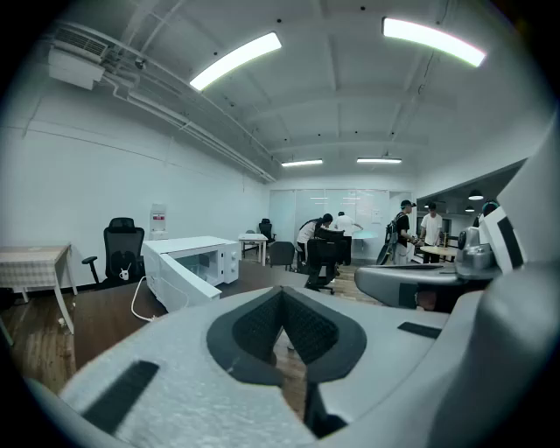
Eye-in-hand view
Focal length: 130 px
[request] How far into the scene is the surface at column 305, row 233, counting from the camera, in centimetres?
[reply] 232.3
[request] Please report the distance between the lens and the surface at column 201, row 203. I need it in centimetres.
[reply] 269.1
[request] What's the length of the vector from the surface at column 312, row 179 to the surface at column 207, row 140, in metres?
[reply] 3.516
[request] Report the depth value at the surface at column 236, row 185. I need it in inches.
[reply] 146.6
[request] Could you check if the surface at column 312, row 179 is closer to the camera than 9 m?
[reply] yep
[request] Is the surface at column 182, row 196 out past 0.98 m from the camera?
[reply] yep
